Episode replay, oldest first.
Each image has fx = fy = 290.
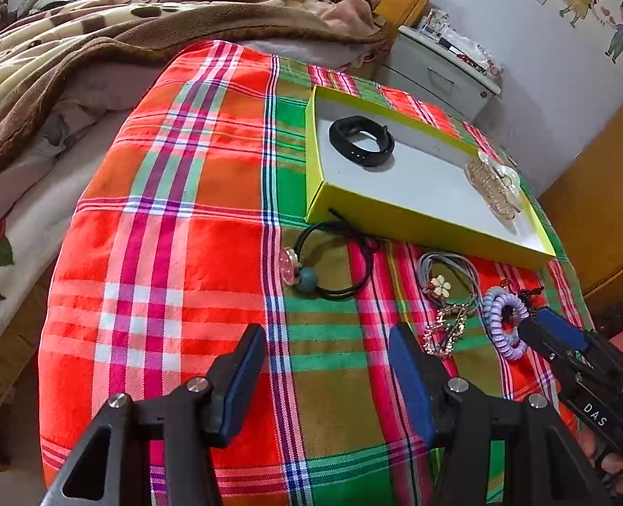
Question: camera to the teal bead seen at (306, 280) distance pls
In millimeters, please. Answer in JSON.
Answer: {"value_mm": 147}

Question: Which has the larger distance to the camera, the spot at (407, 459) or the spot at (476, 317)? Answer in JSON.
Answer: {"value": "spot at (476, 317)"}

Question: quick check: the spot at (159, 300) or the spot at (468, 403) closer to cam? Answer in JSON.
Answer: {"value": "spot at (468, 403)"}

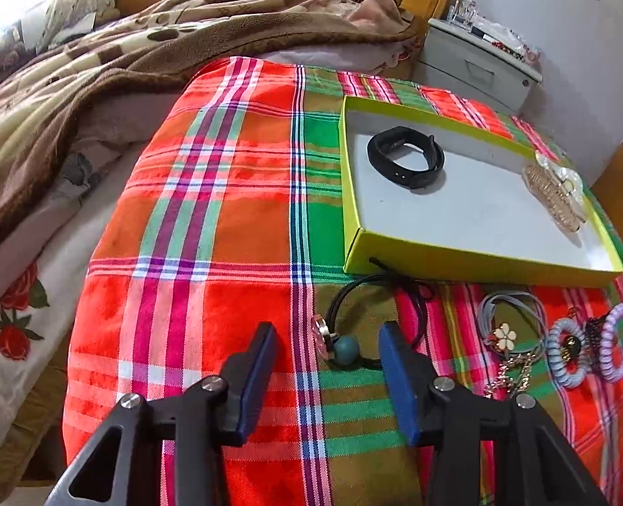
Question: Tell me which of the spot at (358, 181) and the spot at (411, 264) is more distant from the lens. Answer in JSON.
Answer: {"value": "spot at (358, 181)"}

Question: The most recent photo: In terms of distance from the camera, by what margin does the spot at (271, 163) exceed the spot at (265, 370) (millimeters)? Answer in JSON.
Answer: {"value_mm": 92}

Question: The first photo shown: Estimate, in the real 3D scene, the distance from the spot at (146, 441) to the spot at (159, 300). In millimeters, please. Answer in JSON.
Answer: {"value_mm": 70}

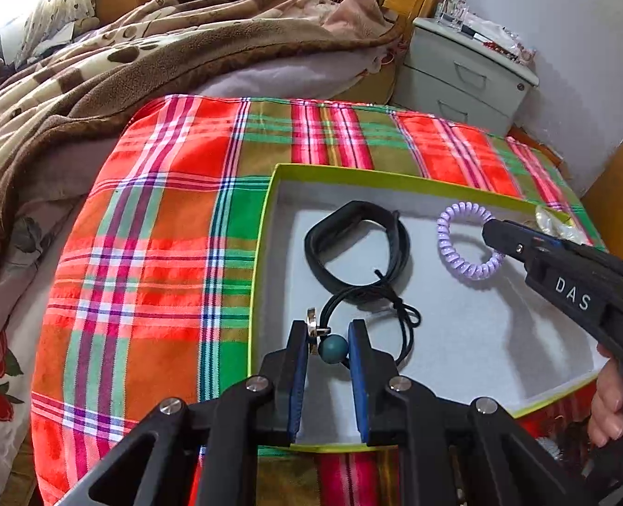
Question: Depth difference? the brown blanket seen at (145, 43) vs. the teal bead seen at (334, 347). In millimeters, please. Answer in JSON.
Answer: {"value_mm": 337}

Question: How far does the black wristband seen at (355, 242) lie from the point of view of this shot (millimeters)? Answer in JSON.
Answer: {"value_mm": 175}

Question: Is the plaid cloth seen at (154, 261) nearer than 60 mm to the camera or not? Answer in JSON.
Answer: {"value": false}

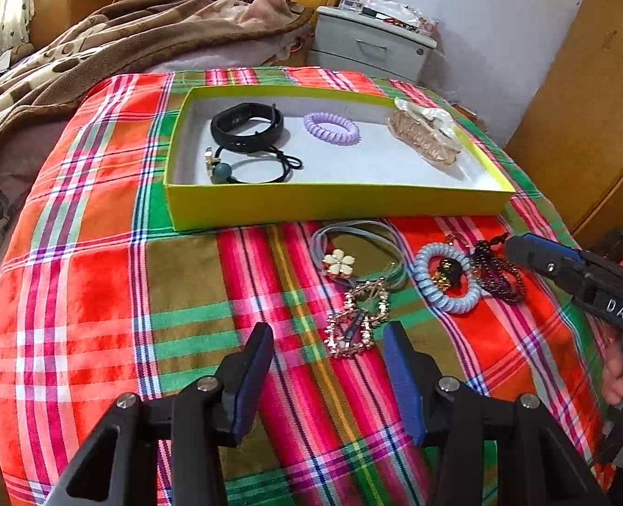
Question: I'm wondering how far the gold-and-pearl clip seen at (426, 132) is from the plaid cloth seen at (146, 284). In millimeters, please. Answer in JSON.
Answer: {"value_mm": 258}

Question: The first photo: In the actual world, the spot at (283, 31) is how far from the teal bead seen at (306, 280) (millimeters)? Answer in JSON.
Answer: {"value_mm": 548}

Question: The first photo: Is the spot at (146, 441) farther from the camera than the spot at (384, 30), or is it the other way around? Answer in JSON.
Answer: {"value": "spot at (384, 30)"}

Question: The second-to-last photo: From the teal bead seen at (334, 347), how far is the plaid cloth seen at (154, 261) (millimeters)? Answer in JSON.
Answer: {"value_mm": 114}

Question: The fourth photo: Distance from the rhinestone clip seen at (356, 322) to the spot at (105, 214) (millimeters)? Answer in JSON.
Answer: {"value_mm": 169}

